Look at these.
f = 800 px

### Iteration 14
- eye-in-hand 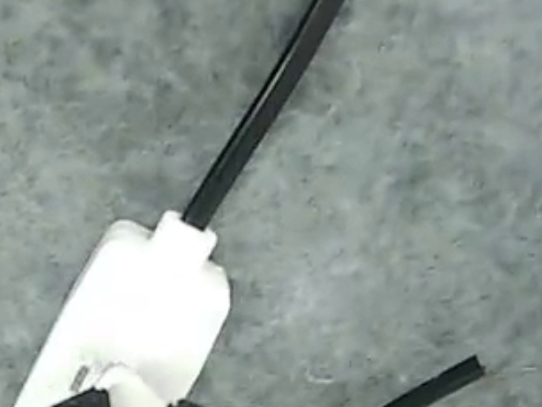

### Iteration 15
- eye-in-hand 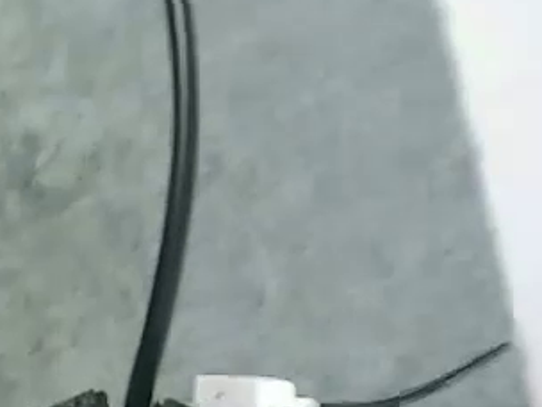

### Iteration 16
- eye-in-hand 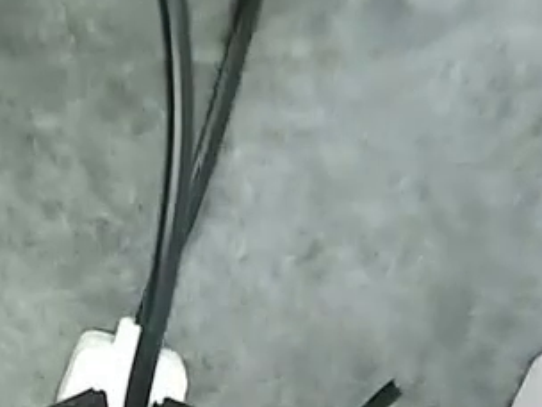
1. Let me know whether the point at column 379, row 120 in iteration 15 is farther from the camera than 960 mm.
no
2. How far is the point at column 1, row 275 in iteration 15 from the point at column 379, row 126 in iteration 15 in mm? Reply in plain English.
A string stretched from the point at column 1, row 275 in iteration 15 to the point at column 379, row 126 in iteration 15 would measure 222 mm.
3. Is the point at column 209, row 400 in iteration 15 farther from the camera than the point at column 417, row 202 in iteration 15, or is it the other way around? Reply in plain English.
As for the point at column 209, row 400 in iteration 15 and the point at column 417, row 202 in iteration 15, the farther away is the point at column 417, row 202 in iteration 15.
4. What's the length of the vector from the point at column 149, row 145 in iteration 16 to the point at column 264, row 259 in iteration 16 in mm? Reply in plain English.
As the crow flies, the point at column 149, row 145 in iteration 16 to the point at column 264, row 259 in iteration 16 is 42 mm.
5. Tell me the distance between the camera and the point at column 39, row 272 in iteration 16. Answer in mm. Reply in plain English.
In camera coordinates, the point at column 39, row 272 in iteration 16 has a depth of 193 mm.
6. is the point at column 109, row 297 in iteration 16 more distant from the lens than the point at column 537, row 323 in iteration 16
no
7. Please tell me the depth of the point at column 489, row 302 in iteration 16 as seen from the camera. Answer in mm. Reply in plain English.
The camera is separated from the point at column 489, row 302 in iteration 16 by 225 mm.
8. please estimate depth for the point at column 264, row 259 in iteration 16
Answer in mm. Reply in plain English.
Looking through the camera, the point at column 264, row 259 in iteration 16 is about 206 mm away.
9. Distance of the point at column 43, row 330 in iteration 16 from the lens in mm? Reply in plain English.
Relative to the camera, the point at column 43, row 330 in iteration 16 sits at a depth of 197 mm.
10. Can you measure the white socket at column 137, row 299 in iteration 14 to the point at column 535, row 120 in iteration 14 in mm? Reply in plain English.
The white socket at column 137, row 299 in iteration 14 and the point at column 535, row 120 in iteration 14 sit about 87 mm from each other.
